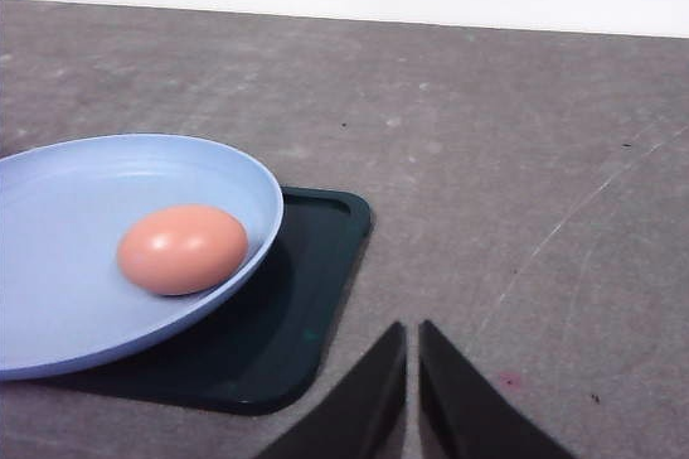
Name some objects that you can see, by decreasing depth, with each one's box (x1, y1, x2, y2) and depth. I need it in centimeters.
- orange egg: [117, 204, 248, 295], 26.5 cm
- black tray: [42, 187, 370, 415], 26.2 cm

